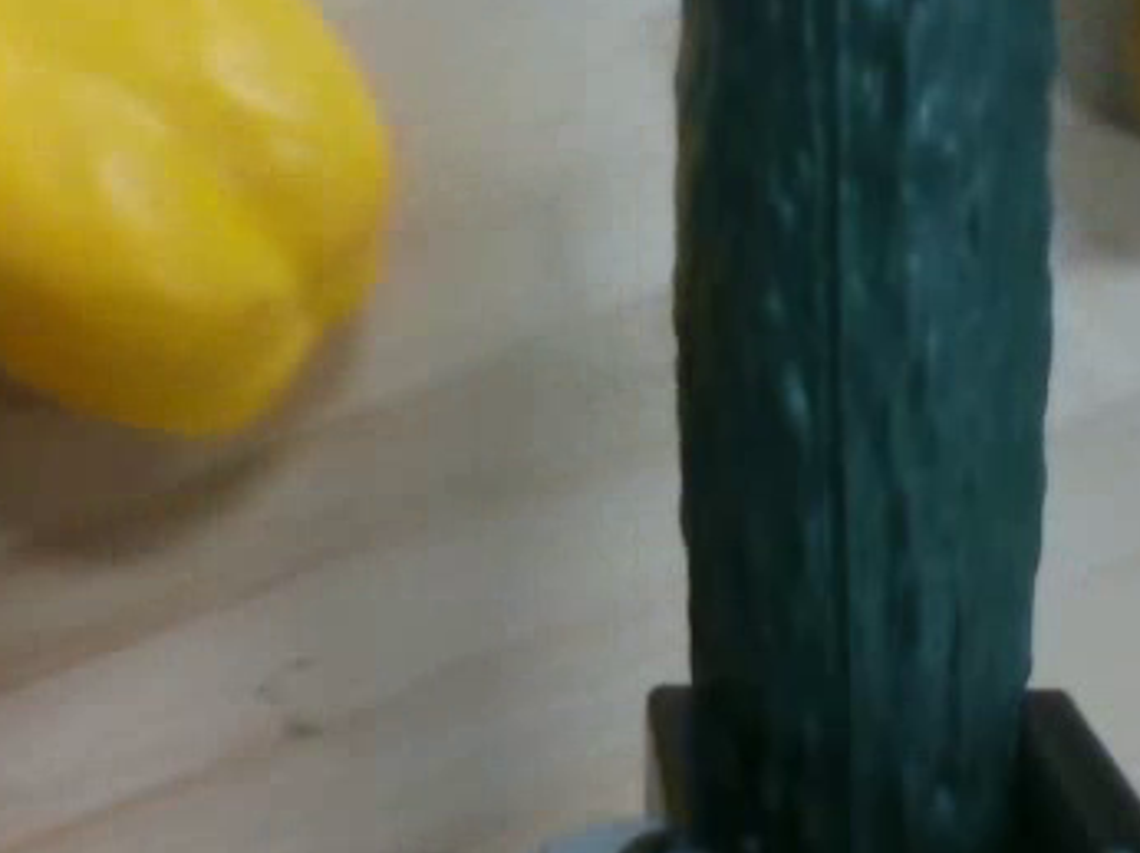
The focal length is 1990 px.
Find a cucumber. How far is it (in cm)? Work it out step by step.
Position in the image: (868, 44)
Endpoints: (680, 372), (1045, 377)
Size in the image = sqrt((1045 - 680)^2 + (377 - 372)^2) = 365 px
Physical size: about 2.9 cm
Distance from the camera = focal length * physical size / size in the image = 1990 * 2.9 / 365 = 15.8 cm
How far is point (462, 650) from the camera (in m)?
0.332
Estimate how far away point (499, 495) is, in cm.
33.6
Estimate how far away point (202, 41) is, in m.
0.284
